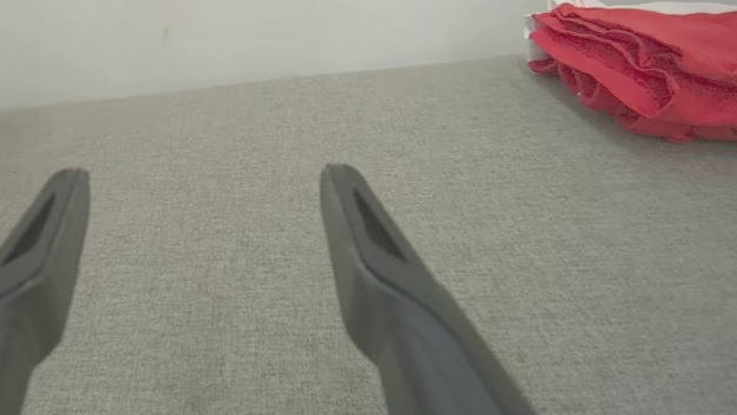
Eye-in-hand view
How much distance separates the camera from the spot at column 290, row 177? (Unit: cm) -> Close to 30.2 cm.
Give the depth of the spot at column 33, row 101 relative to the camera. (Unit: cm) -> About 55.6 cm from the camera.
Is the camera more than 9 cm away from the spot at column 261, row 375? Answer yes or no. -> yes
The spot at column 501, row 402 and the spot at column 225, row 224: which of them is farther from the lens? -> The spot at column 225, row 224 is further away.
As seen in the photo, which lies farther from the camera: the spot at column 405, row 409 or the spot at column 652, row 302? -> The spot at column 652, row 302.
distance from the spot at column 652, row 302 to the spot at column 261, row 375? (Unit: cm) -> They're about 14.6 cm apart.
